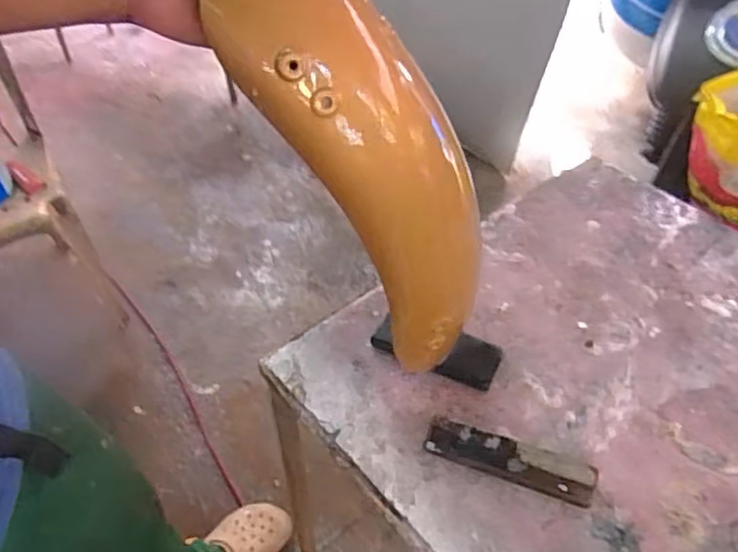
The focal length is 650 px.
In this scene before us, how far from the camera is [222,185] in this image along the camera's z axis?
6.433 ft

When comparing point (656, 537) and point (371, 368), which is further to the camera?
point (371, 368)

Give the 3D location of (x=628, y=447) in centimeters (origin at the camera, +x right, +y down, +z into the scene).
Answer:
(25.3, 16.7, 63.2)

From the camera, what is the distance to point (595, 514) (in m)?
0.588

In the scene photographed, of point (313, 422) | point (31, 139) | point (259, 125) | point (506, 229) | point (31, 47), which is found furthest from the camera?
point (31, 47)

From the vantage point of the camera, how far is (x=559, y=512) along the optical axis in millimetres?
591

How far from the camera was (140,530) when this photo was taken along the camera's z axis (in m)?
0.761

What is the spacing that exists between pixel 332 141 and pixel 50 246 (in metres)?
1.649

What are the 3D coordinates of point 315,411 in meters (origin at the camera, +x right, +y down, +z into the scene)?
(-0.055, 0.141, 0.670)

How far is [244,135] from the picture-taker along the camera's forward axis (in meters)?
2.120

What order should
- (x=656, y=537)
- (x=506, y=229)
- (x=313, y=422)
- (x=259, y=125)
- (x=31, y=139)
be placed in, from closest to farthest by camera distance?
(x=656, y=537), (x=313, y=422), (x=506, y=229), (x=31, y=139), (x=259, y=125)

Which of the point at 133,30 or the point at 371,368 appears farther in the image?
the point at 133,30

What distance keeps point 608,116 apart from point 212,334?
5.106 feet

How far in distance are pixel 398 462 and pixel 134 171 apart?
5.832 ft

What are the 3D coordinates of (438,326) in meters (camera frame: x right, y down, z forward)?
(0.063, 0.046, 0.589)

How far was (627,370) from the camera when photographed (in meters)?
0.694

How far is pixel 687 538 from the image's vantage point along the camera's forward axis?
572mm

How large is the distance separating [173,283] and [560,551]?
1374 mm

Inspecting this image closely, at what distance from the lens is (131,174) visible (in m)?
2.115

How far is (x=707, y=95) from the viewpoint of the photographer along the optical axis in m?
1.276

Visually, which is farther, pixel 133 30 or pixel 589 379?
pixel 133 30

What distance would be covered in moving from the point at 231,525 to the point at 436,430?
73.4 centimetres

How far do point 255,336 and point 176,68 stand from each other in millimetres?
1241
